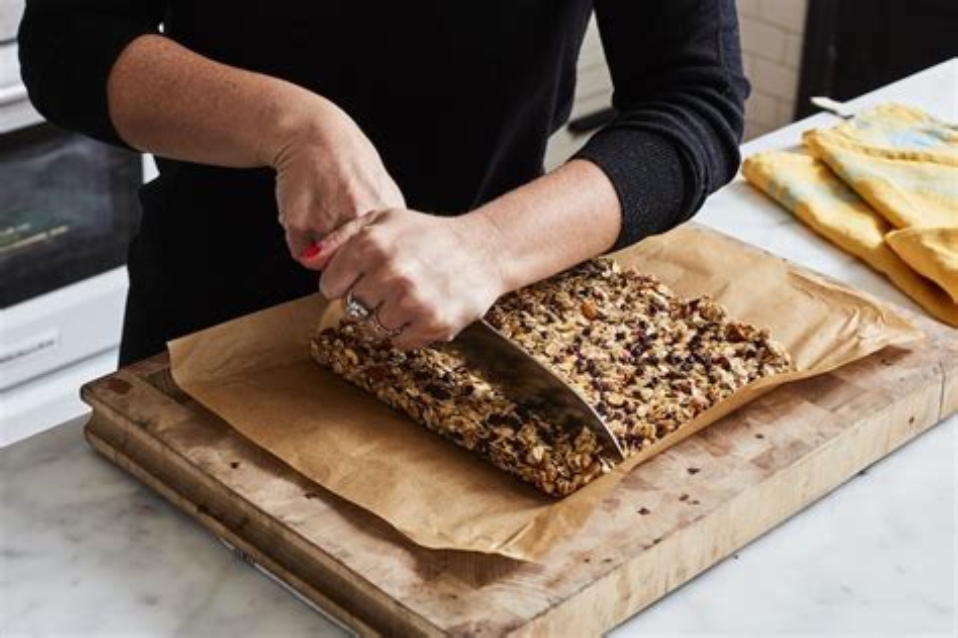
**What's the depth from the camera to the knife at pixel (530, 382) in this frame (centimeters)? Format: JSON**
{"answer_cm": 127.8}

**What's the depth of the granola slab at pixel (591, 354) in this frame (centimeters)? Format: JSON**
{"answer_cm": 133.0}

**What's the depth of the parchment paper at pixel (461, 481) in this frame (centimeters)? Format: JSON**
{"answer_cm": 124.6}

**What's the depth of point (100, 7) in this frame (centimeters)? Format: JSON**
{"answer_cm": 137.4}

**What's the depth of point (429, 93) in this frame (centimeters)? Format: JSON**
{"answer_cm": 141.9}

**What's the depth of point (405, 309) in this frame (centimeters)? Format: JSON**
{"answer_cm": 124.5}

